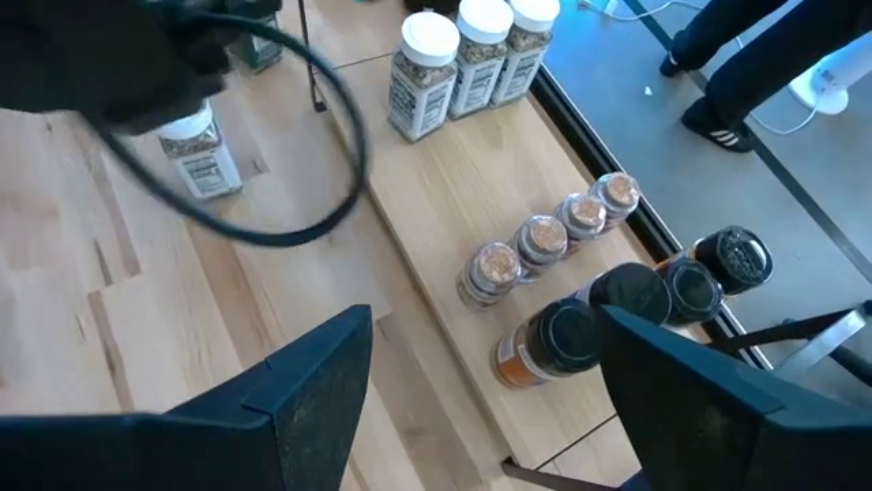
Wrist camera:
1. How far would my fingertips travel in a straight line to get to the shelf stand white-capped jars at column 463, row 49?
Around 317 millimeters.
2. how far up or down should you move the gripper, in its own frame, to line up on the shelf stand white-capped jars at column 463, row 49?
Up: 81 millimeters.
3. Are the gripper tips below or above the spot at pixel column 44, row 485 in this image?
Above.
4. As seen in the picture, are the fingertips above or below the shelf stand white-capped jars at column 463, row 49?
Below.
